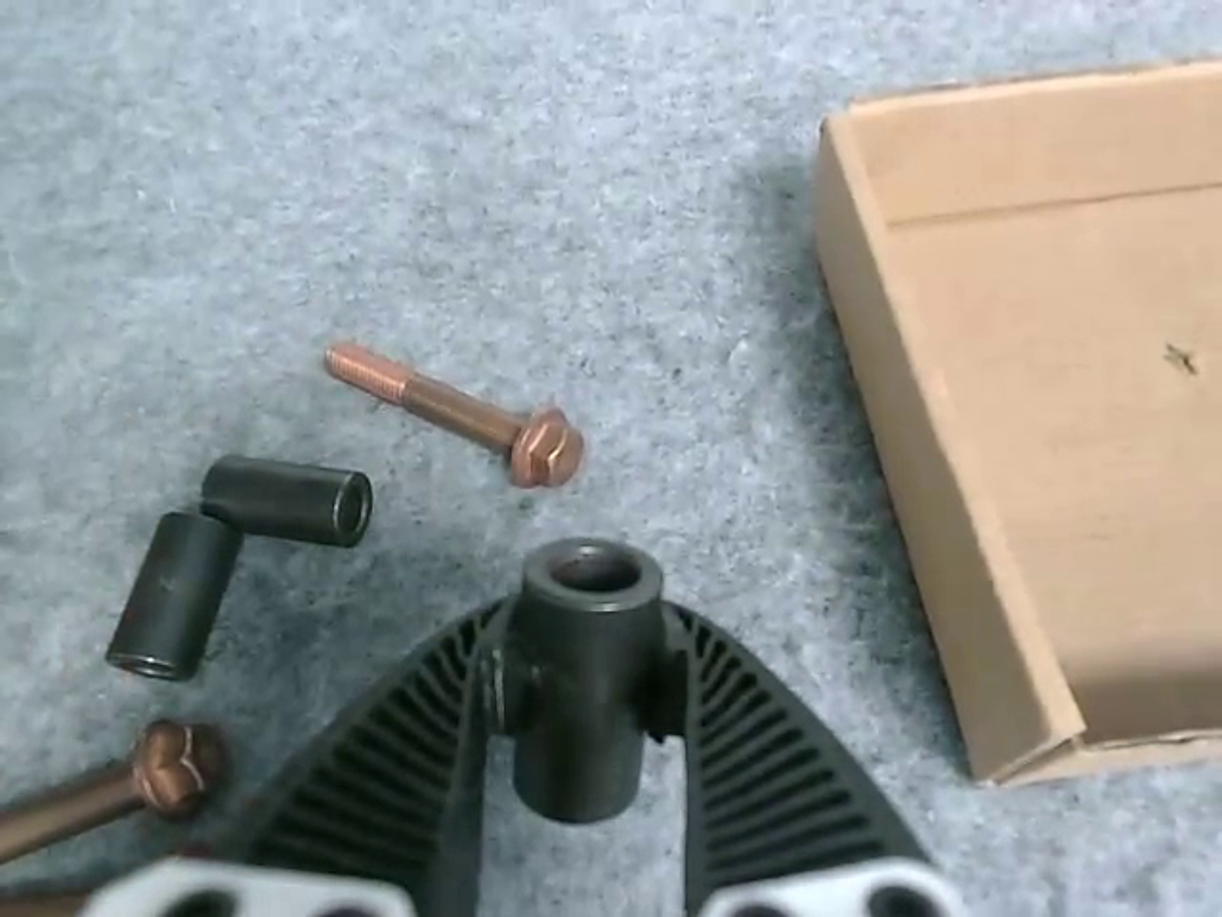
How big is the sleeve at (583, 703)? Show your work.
Physical size ≈ 3.9 cm
Opposite edges: (575, 537), (590, 822)
Size in the image = √((590 - 575)² + (822 - 537)²) = 285 px
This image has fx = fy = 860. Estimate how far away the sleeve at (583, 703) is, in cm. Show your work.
Distance from the camera = focal length · physical size / size in the image = 860 · 3.9 / 285 = 11.8 cm
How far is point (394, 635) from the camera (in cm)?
18.9
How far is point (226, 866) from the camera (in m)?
0.070
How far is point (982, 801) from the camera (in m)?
0.167
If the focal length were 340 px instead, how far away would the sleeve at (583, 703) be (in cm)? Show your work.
Distance from the camera = focal length · physical size / size in the image = 340 · 3.9 / 285 = 4.7 cm
